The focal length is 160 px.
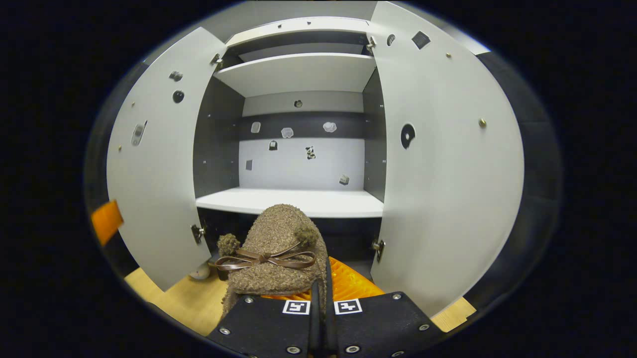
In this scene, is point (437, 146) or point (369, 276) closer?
point (437, 146)

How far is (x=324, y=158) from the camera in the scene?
23.29 inches

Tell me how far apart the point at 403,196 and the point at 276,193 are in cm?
38.2

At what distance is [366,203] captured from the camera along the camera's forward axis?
0.39m

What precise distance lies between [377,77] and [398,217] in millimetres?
408

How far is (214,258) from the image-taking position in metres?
0.35

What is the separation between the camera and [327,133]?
0.57 meters

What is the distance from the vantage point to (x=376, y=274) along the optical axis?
0.29 m

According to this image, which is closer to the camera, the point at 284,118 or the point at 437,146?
the point at 437,146

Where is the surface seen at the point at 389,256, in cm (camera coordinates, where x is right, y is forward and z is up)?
(13.6, 25.4, -16.1)

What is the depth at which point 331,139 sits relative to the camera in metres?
0.58

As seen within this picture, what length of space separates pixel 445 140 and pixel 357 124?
483 millimetres

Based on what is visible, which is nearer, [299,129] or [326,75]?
[326,75]

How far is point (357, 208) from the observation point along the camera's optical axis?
13.61 inches

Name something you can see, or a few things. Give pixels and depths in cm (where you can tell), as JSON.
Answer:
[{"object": "small white plush cup", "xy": [201, 271], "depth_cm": 33.1}, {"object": "fuzzy brown shoe", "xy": [276, 248]}]

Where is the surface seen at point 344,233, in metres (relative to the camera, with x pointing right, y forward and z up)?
(0.100, 0.594, -0.226)

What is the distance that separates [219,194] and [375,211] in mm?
463

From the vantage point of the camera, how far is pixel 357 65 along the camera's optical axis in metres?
0.34
